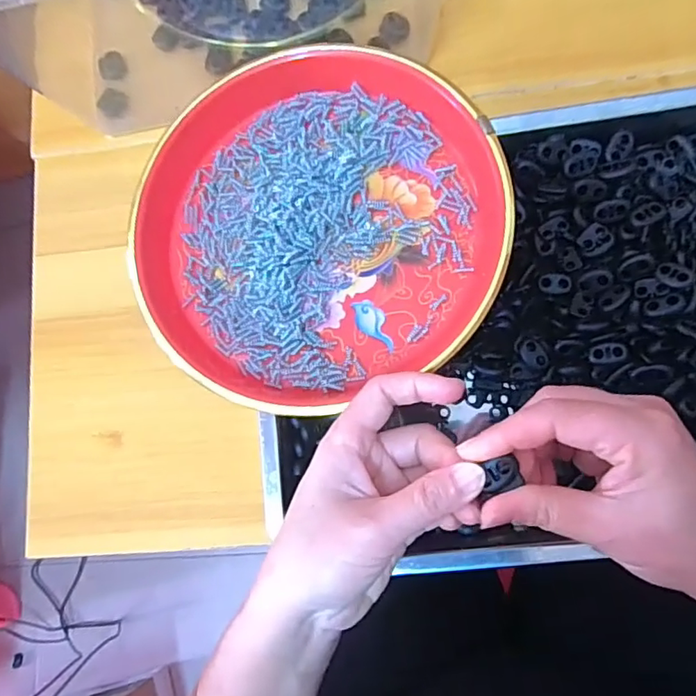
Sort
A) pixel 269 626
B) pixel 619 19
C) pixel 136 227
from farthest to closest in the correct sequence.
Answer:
pixel 619 19 > pixel 136 227 > pixel 269 626

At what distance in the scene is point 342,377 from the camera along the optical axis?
1.039ft

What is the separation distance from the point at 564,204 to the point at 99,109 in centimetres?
36.4

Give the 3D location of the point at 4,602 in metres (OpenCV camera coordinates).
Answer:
(-0.552, 0.410, 0.858)

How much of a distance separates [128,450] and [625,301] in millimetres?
342

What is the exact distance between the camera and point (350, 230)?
33.5 cm

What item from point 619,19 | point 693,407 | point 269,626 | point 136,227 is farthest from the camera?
point 619,19

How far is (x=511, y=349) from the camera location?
339 millimetres

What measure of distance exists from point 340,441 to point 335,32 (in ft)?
1.09

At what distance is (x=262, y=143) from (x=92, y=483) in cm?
26.0

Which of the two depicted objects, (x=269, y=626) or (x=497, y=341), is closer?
(x=269, y=626)

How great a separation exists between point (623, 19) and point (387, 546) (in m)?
0.43

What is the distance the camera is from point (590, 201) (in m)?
0.33

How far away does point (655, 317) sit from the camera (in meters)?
0.31

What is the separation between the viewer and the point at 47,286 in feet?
1.37

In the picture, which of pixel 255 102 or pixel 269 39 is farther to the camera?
pixel 269 39

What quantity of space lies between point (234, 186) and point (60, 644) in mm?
864

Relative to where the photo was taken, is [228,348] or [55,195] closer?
[228,348]

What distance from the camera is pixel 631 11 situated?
41.1cm

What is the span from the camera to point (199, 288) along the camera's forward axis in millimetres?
347

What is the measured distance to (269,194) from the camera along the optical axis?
1.138ft

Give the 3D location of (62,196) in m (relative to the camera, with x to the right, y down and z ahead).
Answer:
(-0.225, -0.119, 0.432)

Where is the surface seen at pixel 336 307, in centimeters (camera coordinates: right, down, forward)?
(-0.7, -2.5, 32.9)
